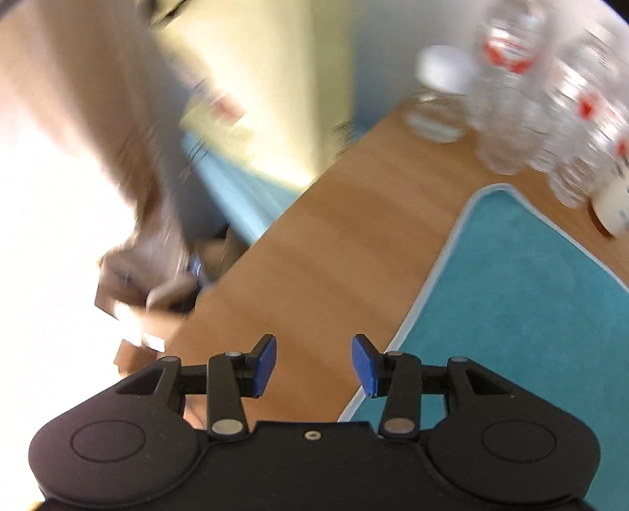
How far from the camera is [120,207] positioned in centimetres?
53.8

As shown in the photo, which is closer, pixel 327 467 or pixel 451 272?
pixel 327 467

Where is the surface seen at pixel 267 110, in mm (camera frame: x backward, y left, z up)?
(-291, 52, 179)

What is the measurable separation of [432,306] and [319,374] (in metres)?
0.103

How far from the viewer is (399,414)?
0.063m

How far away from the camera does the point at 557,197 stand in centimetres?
24.3

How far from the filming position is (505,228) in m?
0.237

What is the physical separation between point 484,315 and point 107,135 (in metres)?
0.628

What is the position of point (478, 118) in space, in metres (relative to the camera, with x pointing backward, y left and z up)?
(-0.253, -0.181, 0.166)

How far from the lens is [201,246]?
76.7 centimetres

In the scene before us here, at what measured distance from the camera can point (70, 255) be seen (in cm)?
55.6

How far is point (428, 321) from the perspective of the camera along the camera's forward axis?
0.701ft

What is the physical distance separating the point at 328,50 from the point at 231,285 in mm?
235

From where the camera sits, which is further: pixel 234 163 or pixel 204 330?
pixel 234 163

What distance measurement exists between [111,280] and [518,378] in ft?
2.908

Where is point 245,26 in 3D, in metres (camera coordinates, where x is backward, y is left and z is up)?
(-0.189, 0.061, 0.218)

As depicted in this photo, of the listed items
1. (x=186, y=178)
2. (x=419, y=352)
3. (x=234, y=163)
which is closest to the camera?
(x=419, y=352)

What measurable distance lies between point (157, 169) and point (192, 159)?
16.8 cm

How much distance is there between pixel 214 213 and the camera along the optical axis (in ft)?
2.420

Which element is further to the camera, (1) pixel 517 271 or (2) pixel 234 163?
(2) pixel 234 163

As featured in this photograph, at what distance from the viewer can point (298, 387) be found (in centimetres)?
20.5

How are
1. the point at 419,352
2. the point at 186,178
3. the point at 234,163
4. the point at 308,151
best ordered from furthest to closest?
1. the point at 186,178
2. the point at 234,163
3. the point at 308,151
4. the point at 419,352

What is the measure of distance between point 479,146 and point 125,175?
0.627 meters
